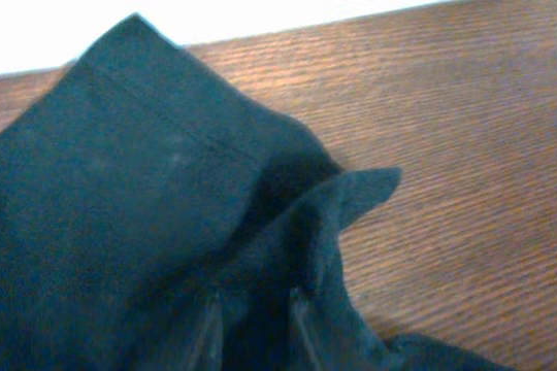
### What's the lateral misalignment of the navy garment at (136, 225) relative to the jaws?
left 3.8 centimeters

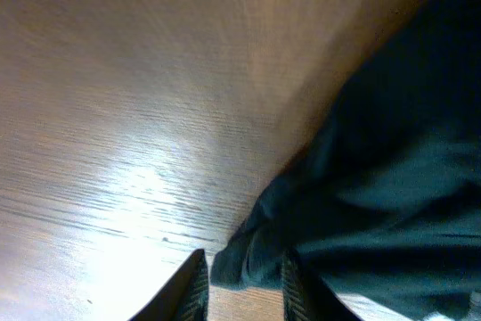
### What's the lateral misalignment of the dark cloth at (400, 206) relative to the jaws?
right 5.3 centimeters

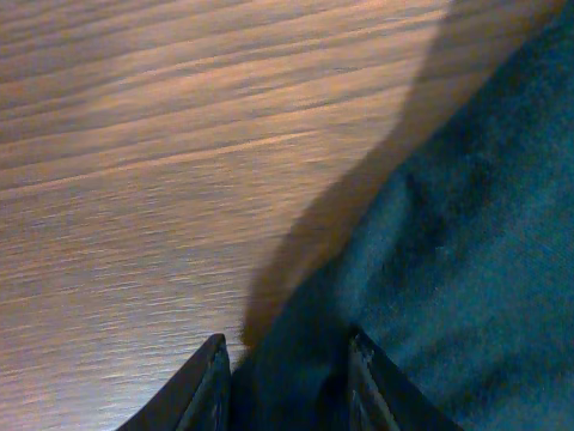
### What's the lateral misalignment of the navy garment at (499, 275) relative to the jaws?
right 5.0 centimeters

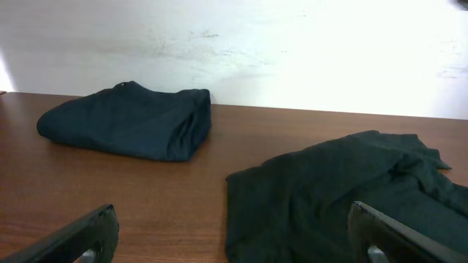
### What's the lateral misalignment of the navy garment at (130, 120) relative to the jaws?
left 18.7 centimeters

